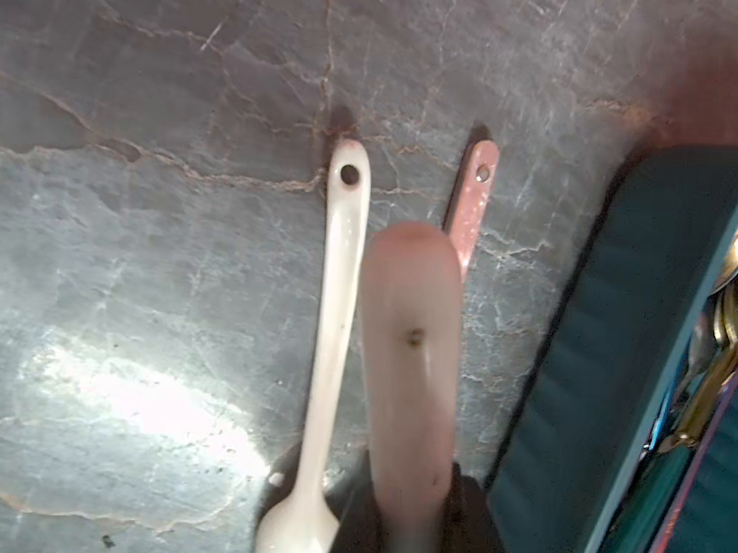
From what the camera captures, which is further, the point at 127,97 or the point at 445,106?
the point at 445,106

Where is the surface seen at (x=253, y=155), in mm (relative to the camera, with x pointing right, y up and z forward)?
(-36, 37, 158)

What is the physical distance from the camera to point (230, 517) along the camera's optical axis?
195 mm

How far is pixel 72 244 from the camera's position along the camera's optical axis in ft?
0.488

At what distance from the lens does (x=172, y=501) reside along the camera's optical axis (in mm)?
185

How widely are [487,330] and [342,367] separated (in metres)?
0.068

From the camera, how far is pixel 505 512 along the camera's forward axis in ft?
0.716

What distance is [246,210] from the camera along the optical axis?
162mm

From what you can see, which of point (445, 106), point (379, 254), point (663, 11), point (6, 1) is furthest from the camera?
point (663, 11)

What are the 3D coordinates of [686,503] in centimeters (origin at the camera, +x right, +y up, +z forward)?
(18.9, -12.4, 28.4)

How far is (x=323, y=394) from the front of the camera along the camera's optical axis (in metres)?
0.184

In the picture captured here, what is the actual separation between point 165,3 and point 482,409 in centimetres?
19.1

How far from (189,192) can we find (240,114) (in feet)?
0.089

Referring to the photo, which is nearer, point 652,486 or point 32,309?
point 32,309

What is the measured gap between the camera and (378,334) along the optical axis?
2.79 inches

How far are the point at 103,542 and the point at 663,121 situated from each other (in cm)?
27.7

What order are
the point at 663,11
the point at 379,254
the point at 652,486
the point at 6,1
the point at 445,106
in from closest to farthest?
the point at 379,254 → the point at 6,1 → the point at 445,106 → the point at 663,11 → the point at 652,486

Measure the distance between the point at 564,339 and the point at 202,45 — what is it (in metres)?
0.178

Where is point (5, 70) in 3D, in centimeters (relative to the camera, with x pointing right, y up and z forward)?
(-9.2, 5.0, 13.1)

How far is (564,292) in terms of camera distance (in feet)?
0.738

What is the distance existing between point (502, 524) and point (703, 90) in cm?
21.5

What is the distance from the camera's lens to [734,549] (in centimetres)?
26.0

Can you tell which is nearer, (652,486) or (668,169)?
(668,169)
